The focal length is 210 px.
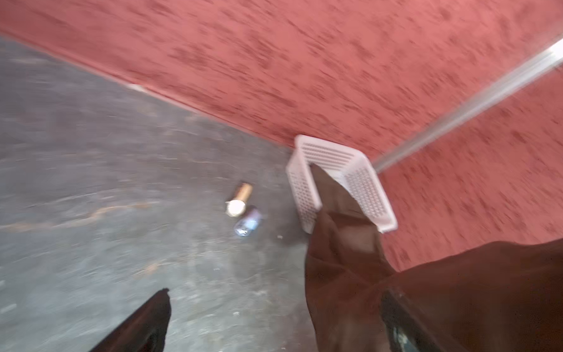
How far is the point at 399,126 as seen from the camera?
0.738 metres

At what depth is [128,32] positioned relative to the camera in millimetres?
398

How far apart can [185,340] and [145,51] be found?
19.72 inches

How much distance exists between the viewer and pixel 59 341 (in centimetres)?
24.3

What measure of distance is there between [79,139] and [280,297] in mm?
457

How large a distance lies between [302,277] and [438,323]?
0.346 metres

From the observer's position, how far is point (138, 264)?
0.323 meters

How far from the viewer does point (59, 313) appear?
25.3cm

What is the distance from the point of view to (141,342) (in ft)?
0.239

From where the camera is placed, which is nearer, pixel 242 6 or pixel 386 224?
pixel 242 6

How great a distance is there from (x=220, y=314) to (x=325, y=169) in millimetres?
518

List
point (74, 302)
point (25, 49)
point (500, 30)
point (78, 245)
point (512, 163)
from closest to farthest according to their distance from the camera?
point (74, 302) < point (78, 245) < point (25, 49) < point (500, 30) < point (512, 163)

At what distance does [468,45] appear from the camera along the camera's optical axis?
20.45 inches

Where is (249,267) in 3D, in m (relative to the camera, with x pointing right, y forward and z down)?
(-0.065, 0.429, 0.174)

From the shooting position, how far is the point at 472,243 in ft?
2.065

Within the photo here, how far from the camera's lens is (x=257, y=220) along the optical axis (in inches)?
17.95

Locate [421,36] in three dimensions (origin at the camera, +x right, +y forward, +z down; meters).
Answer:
(0.311, 0.483, -0.289)

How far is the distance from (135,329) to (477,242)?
832 millimetres

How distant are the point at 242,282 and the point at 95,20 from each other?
1.718 ft

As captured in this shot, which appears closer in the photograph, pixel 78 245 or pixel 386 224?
pixel 78 245

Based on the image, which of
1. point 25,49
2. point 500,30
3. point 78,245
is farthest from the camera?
point 500,30

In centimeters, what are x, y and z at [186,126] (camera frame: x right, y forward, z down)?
(-22.5, 49.8, -11.0)

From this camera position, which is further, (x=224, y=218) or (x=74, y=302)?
(x=224, y=218)
